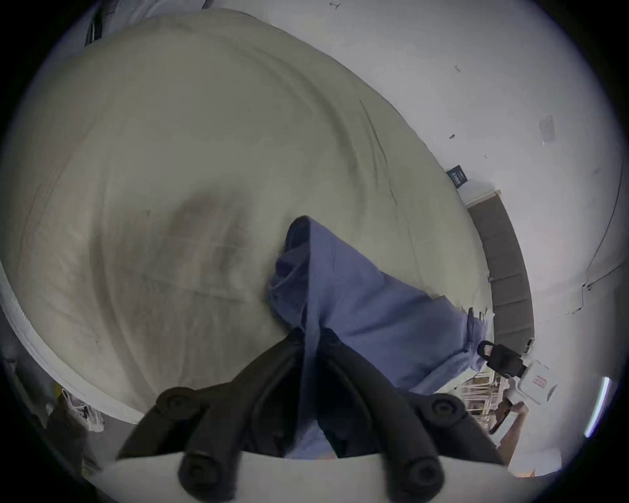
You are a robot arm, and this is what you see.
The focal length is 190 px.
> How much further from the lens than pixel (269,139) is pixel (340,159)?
The depth gap between pixel (269,139) and the farther pixel (340,159) is 5.5 centimeters.
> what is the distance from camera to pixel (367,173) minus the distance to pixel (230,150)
The distance from the camera to pixel (367,173) exceeds that to pixel (230,150) by 11.1 centimeters.
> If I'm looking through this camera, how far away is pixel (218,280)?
Along the camera's viewing axis, pixel (218,280) is 10.6 centimeters out.
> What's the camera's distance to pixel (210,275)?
The depth of pixel (210,275) is 10.3 centimeters.
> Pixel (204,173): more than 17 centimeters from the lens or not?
No
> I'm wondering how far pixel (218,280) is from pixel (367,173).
Pixel (367,173) and pixel (218,280) sit about 22.8 centimeters from each other.
